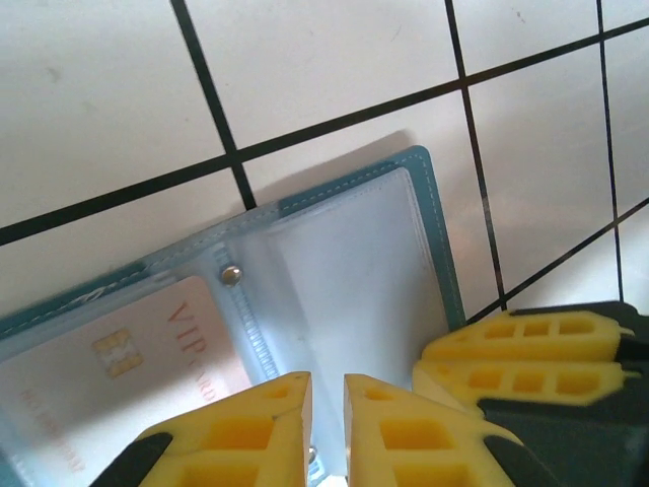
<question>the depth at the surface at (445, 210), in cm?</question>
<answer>Approximately 16.4 cm.</answer>
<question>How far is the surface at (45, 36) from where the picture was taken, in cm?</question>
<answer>I'd say 9.5 cm.</answer>
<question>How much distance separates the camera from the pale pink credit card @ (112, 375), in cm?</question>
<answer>Somewhere near 10.6 cm.</answer>
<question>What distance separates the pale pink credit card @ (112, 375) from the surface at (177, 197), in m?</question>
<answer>The distance is about 0.052 m.</answer>
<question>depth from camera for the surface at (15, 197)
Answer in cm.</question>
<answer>I'd say 9.7 cm.</answer>
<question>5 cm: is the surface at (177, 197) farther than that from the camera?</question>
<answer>yes</answer>
